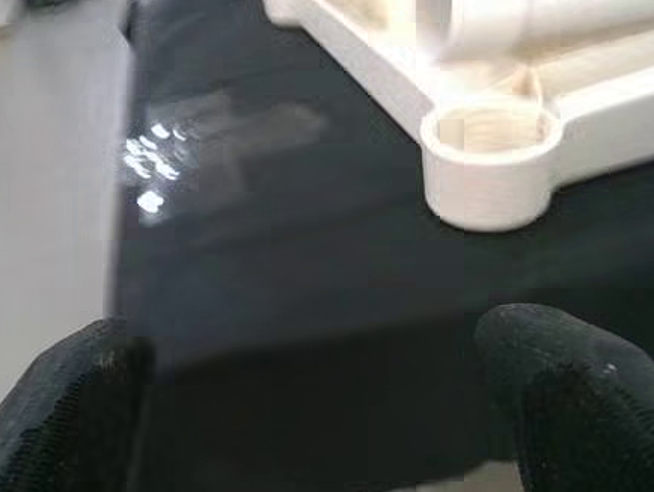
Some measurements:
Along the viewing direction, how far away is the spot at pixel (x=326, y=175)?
Roughly 335mm.
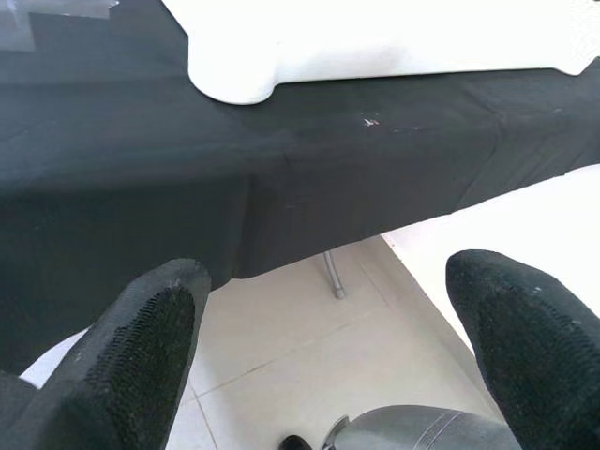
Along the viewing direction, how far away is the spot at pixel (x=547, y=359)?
Roughly 65mm.
